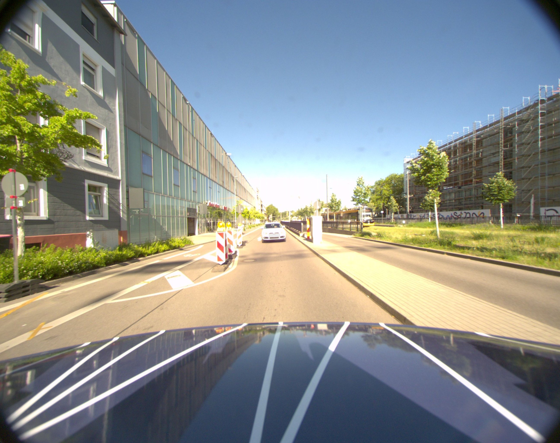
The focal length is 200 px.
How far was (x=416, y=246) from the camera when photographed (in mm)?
10776

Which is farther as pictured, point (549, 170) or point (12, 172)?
point (549, 170)

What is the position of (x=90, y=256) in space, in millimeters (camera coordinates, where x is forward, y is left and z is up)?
(7130, 6920, -1186)

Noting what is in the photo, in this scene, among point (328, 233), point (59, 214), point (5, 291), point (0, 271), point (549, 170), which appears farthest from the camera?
point (549, 170)

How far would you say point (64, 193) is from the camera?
1025cm

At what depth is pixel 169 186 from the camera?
20712 millimetres

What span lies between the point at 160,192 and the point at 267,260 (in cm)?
1585

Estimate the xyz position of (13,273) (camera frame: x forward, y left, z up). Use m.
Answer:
(4.96, 6.73, -1.25)

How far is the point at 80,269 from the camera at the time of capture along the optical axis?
6.43 meters

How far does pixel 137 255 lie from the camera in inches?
378

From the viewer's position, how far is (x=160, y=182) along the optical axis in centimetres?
1908

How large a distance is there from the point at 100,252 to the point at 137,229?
8.64 meters

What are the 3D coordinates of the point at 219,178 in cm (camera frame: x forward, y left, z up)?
(3889, 1213, 884)

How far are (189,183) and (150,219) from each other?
9.09 metres

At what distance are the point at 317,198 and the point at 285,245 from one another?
29293 millimetres

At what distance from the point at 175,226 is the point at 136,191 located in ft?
25.2

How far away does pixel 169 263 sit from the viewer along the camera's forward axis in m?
8.98

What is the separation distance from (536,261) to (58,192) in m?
20.2

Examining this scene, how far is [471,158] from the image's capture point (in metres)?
41.8

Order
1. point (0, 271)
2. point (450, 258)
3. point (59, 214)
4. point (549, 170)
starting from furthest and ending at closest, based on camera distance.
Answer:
1. point (549, 170)
2. point (59, 214)
3. point (450, 258)
4. point (0, 271)

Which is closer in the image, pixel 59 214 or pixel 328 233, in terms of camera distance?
pixel 59 214

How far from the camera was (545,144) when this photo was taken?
3292 centimetres

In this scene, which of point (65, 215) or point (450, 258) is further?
point (65, 215)
